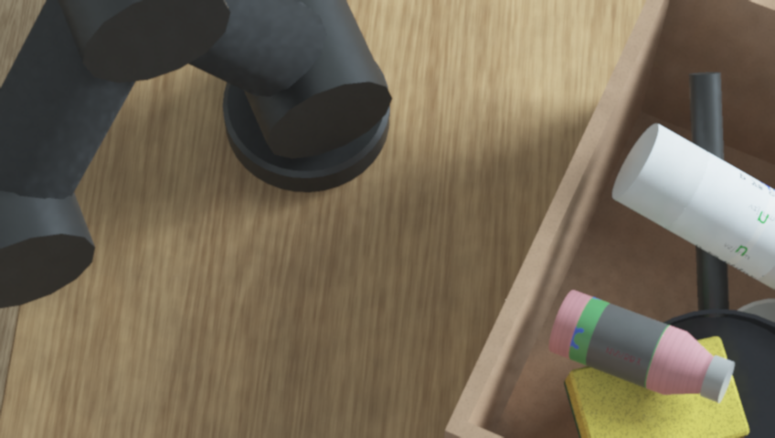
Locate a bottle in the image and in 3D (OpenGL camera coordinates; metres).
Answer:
(637, 349), at (0.169, -0.088, -1.338)

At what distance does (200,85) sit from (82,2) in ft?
1.19

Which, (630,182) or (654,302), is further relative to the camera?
(654,302)

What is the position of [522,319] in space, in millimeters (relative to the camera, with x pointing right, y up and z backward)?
(93, -70, -1368)

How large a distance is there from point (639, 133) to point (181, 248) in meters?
0.39

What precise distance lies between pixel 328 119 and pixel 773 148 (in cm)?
36.4

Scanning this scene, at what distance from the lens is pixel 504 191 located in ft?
5.26

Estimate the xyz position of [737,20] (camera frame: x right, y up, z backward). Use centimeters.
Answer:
(25.7, 14.6, -145.3)

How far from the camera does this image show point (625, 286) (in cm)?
156.6

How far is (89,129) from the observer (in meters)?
1.36

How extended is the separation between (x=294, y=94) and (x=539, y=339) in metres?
0.28

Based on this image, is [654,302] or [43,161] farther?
[654,302]

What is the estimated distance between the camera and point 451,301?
1.56 m

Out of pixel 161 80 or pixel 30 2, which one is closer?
pixel 161 80

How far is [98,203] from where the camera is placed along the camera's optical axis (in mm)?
1598

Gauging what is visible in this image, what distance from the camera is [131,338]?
5.085 ft

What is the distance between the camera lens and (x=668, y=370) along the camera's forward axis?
4.367ft

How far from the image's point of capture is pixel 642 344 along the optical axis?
4.388 feet
